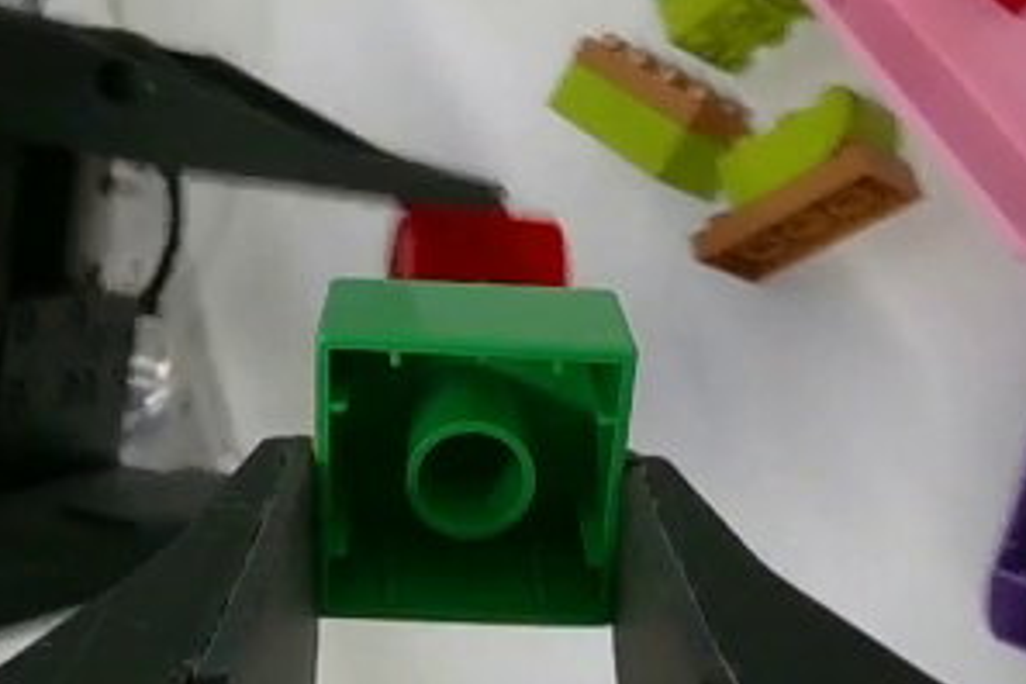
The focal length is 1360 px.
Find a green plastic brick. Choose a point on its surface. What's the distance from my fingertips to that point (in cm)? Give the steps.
Where the fingertips would meet: at (465, 487), depth ≈ 14.9 cm
Green plastic brick: at (471, 426), depth ≈ 13.2 cm
Ahead = object depth − fingertip depth = 13.2 − 14.9 = -1.7 cm
Right of the fingertips ≈ 0.1 cm
Down from the fingertips ≈ -0.8 cm
Straight-line distance = √(ahead² + right² + down²) = √((-1.7)² + 0.1² + (-0.8)²) = 1.9 cm
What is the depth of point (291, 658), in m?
0.12
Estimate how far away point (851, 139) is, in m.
0.39
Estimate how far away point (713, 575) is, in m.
0.10
